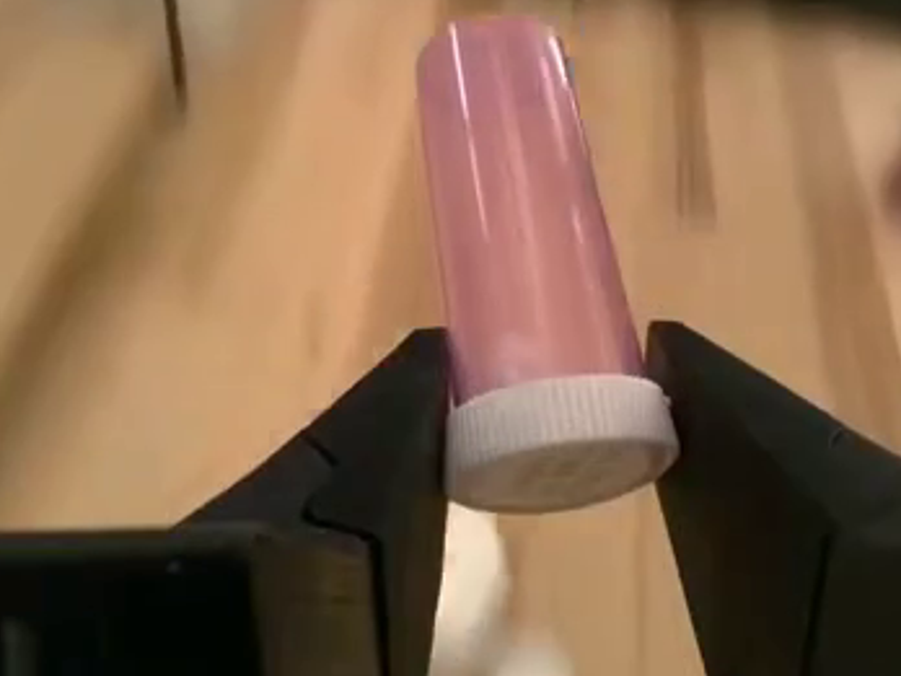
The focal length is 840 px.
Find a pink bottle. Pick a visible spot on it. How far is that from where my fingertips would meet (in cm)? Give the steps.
Where the fingertips would meet: at (541, 367), depth ≈ 11.0 cm
Pink bottle: at (529, 286), depth ≈ 9.4 cm
Ahead = object depth − fingertip depth = 9.4 − 11.0 = -1.6 cm
Right of the fingertips ≈ -0.3 cm
Down from the fingertips ≈ -1.2 cm
Total distance = √(ahead² + right² + down²) = √((-1.6)² + (-0.3)² + (-1.2)²) = 2.0 cm
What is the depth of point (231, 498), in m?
0.064
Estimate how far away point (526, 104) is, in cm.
10.7
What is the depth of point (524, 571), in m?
0.314
